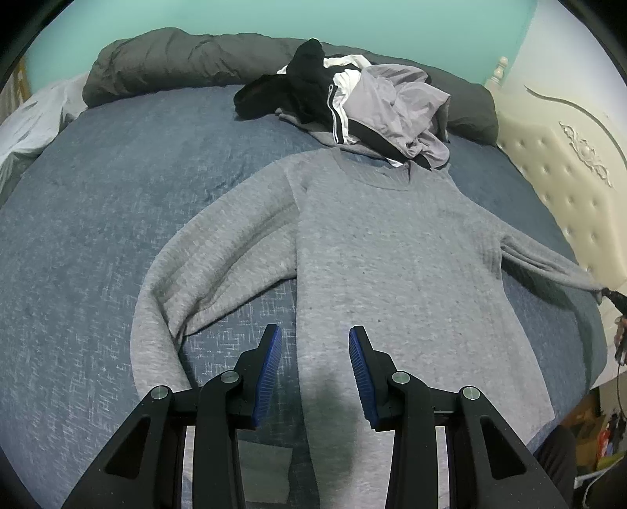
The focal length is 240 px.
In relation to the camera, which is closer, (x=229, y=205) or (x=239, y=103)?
(x=229, y=205)

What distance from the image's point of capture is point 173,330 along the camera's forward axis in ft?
0.655

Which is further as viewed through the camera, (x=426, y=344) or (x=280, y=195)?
(x=280, y=195)

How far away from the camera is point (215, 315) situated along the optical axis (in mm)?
235

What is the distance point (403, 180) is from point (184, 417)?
52.6cm

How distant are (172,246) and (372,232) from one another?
0.270 metres

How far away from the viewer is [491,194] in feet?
1.985

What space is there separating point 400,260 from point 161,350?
1.015 ft

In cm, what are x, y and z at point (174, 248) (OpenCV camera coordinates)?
(-16.2, -2.4, 24.6)

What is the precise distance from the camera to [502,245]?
0.412 meters

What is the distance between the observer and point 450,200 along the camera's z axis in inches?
17.47

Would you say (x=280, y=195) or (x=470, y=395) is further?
(x=280, y=195)

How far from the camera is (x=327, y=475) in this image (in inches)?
6.49

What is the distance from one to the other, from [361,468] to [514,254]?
1.714ft

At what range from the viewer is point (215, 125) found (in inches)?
17.64

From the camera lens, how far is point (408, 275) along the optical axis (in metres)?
0.316

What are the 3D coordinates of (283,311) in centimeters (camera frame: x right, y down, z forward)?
(-3.4, 4.8, 26.4)

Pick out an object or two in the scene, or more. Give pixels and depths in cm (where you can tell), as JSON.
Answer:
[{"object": "blue bedspread", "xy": [98, 219]}, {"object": "grey knit sweater", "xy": [396, 250], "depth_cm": 33.4}, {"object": "dark grey duvet", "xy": [176, 63]}]
